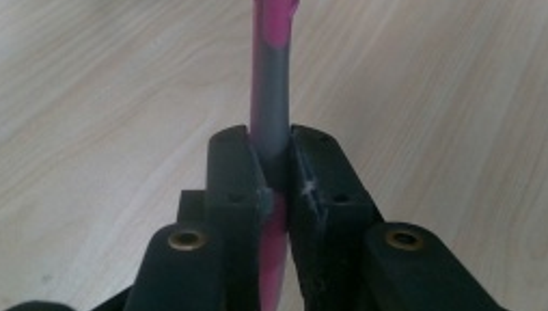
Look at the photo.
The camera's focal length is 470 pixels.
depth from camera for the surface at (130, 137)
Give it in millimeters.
209
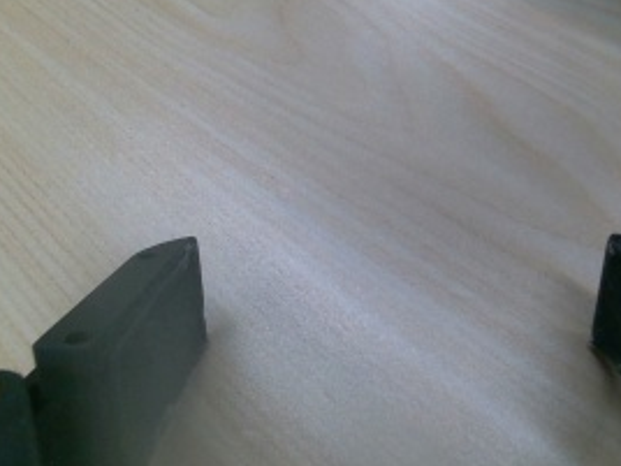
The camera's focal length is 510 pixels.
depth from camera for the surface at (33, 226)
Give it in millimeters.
124
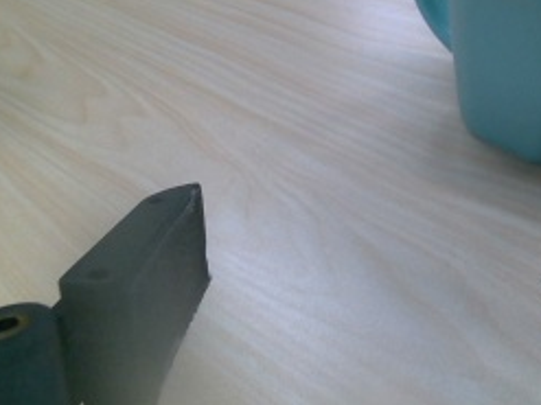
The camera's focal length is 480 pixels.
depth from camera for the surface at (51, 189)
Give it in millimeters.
256
